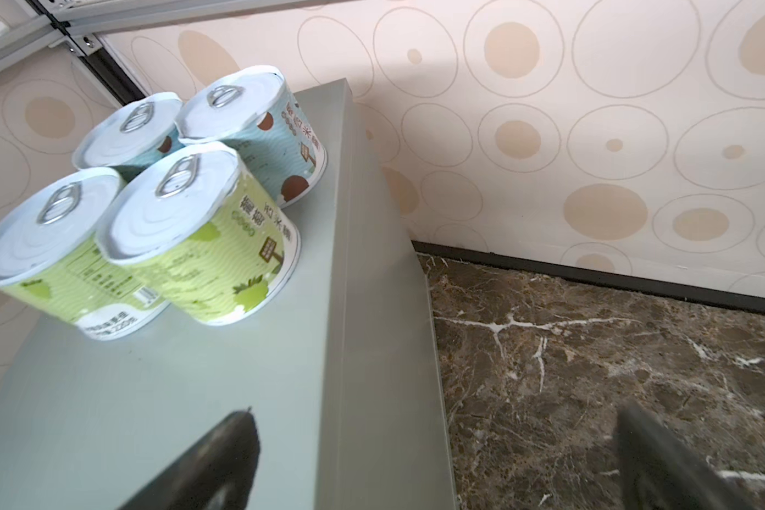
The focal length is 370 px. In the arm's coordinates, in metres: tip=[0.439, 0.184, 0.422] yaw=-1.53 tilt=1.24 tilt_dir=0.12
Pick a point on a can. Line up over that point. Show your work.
Can: pixel (37, 257)
Spot straight below the gripper: below the image
Error right in the image: about -0.202 m
Error up in the image: about 0.086 m
Image right, in the arm's axes = (cos(yaw), sin(yaw)) = (cos(-1.53), sin(-1.53)) = (0.041, -0.999)
Image up, in the arm's axes = (-sin(yaw), cos(yaw)) = (0.999, 0.041)
Move = error right * image right + error up * image up = -0.202 * (0.041, -0.999) + 0.086 * (0.999, 0.041) = (0.078, 0.205) m
Target = tip + move = (0.439, 0.184) + (0.078, 0.205) = (0.517, 0.389) m
Distance to move = sqrt(0.078^2 + 0.205^2) = 0.219 m
Lined up before the move (within 0.02 m)? 0.219 >= 0.02, so no
